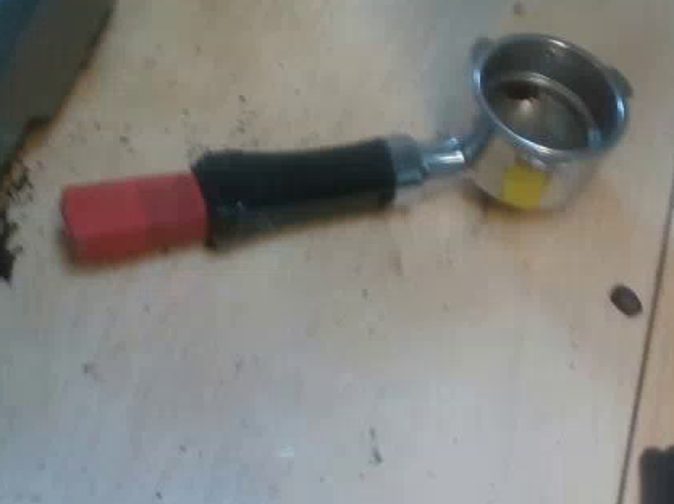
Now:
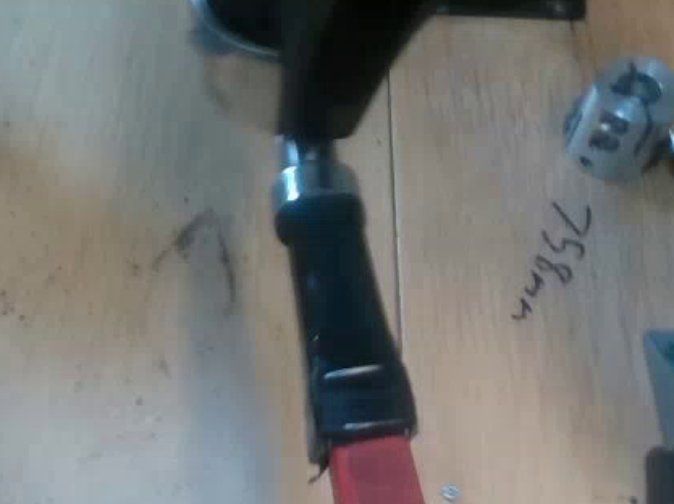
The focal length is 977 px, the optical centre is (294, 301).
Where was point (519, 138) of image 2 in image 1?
out of view
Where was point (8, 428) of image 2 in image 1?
[231, 276]
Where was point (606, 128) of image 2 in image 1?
out of view
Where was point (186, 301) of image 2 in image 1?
[437, 207]
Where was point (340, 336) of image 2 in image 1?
moved
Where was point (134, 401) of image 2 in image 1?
[361, 290]
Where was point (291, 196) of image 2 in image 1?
moved
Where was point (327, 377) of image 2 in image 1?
moved
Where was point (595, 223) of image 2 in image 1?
out of view
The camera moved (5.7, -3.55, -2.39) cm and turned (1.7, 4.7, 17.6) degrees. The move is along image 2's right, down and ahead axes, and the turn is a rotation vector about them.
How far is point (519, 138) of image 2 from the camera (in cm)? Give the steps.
In image 1: out of view, so can't triangulate
Depth by eye ≈ 45.6 cm
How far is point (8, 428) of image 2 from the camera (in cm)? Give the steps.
In image 1: (231, 276)
Lens distortion: small
Without the rotation = (231, 276) rotated by (-1.7, -4.7, -17.6) degrees = (151, 337)
Shift in x = 151 − 8 = 143 px
Pixels from centre = 151 − 294 = -143 px
Depth = (focal length × move right − pixels from centre × move ahead) / shift = (977 × 5.7 − (-143) × (-2.39)) / 143 = (5568.9 − 341.77) / 143 = 5227.13 / 143 = 36.6 cm
